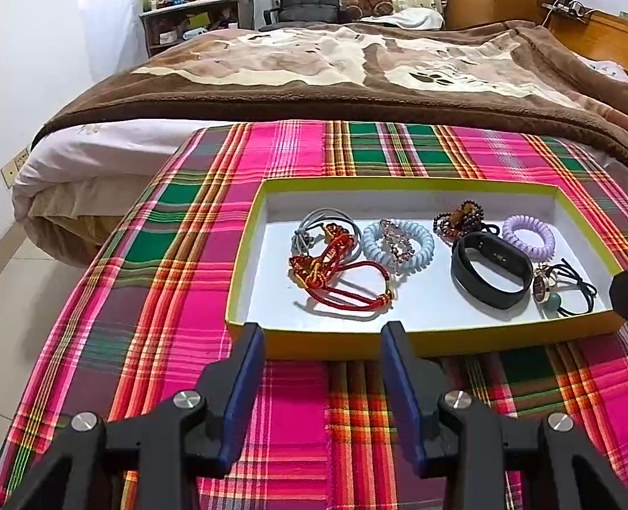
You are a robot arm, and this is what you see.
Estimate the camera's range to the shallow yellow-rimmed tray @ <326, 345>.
That's 0.185 m.

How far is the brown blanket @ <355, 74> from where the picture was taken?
Around 0.841 m.

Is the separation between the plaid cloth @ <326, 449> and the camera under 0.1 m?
nope

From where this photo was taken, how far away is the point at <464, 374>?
Maybe 0.188 m.

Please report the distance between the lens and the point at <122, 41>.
I'd say 1.666 m.

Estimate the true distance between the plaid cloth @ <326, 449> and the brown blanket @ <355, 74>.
It comes to 0.894 m.

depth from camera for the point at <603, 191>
0.328 m, roughly.

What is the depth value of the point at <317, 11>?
About 2.005 m.

